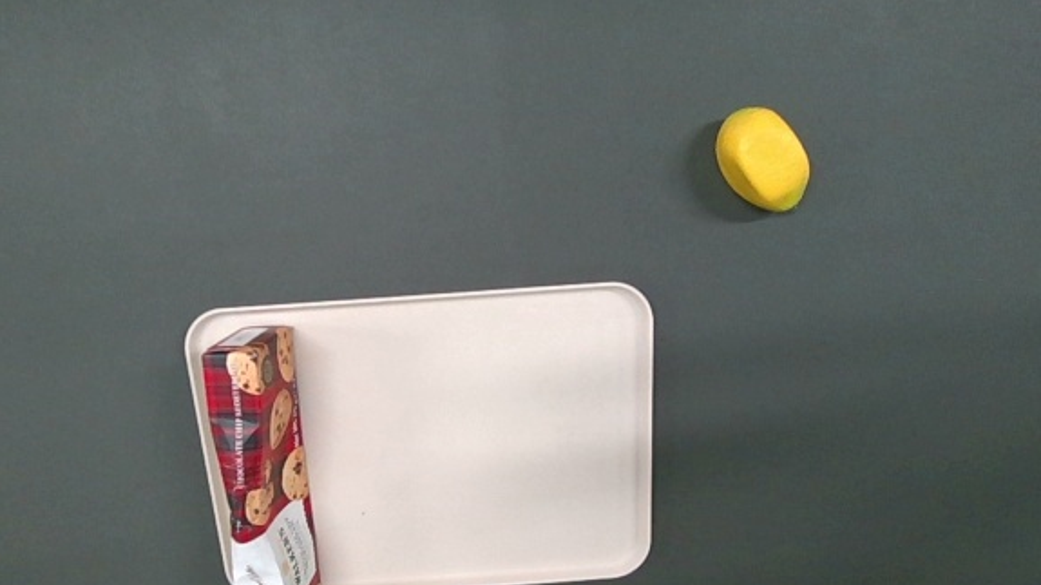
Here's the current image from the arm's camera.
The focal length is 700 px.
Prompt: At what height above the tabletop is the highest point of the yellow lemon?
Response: About 1.5 inches

